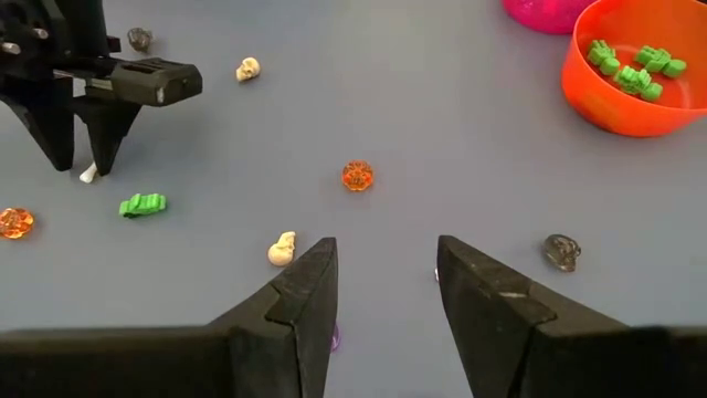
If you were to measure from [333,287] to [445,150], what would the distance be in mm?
209

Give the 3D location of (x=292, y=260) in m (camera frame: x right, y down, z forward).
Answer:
(-0.041, 0.043, 0.246)

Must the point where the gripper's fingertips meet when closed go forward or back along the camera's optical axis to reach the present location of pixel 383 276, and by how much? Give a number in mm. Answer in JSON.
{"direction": "forward", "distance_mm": 129}

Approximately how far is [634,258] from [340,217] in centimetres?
19.7

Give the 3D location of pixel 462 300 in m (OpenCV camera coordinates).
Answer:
(0.027, 0.025, 0.087)

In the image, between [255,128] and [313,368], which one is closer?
[313,368]

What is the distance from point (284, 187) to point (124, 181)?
13.1cm

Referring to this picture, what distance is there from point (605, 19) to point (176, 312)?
0.397 m

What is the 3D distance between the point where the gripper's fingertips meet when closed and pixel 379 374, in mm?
135

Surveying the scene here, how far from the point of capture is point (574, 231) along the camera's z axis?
0.800 ft

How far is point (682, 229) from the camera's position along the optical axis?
23.9cm

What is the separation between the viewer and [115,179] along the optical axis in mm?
285

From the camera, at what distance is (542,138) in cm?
27.8

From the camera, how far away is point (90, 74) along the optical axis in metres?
0.236

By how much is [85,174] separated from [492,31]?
0.371m

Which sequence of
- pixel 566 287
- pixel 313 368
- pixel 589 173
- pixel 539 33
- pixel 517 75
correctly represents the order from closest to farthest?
pixel 313 368 → pixel 566 287 → pixel 589 173 → pixel 517 75 → pixel 539 33

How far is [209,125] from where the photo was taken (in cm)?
30.3

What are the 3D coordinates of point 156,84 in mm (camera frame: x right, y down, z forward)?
(-121, -70, 221)

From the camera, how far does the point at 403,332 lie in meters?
0.222

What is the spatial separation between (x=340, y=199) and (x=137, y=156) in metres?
0.174

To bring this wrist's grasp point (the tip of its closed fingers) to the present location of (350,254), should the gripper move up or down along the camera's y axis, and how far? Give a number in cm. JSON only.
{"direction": "down", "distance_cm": 2.1}

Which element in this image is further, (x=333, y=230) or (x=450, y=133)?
(x=450, y=133)

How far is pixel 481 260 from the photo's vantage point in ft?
0.282

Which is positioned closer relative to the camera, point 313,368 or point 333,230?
point 313,368

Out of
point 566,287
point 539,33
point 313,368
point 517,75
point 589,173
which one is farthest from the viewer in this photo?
point 539,33

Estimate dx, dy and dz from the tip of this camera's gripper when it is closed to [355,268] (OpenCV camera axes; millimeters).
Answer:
(-8, 29, 133)

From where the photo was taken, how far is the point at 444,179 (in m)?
0.267
